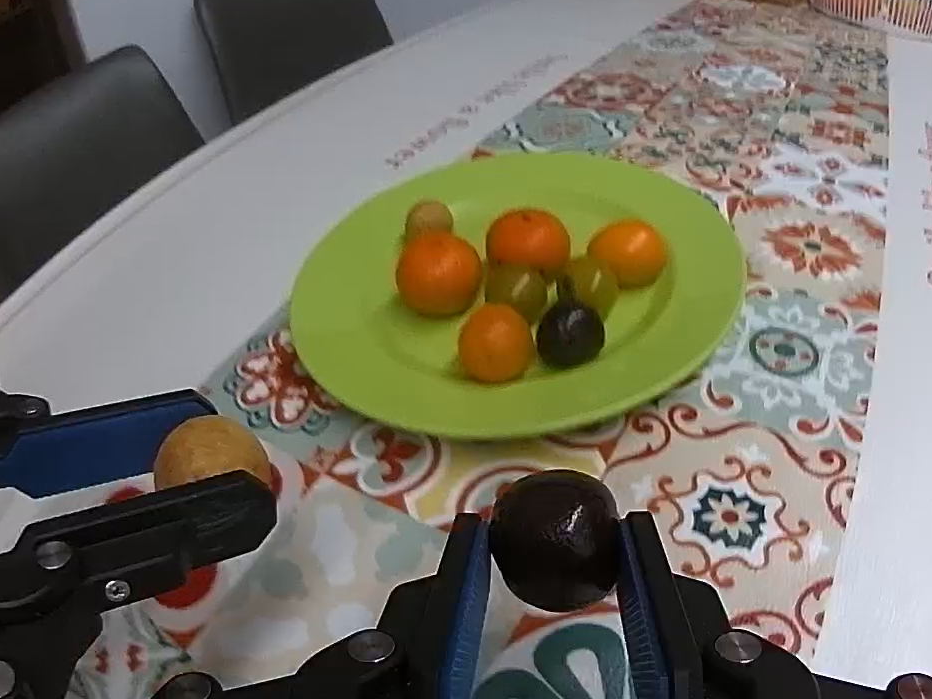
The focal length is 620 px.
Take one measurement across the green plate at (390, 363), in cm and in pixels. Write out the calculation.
Actual span ~ 21.3 cm
Edge pixels: (292, 333), (743, 257)
Span in pixels = sqrt((743 - 292)**2 + (333 - 257)**2) = 457 px
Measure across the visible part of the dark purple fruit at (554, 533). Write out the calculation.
Actual span ~ 2.9 cm
Edge pixels: (554, 470), (554, 611)
Span in pixels = 611 - 470 = 141 px
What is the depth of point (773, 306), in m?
0.285
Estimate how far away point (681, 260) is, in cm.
29.2
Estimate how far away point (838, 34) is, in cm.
66.8
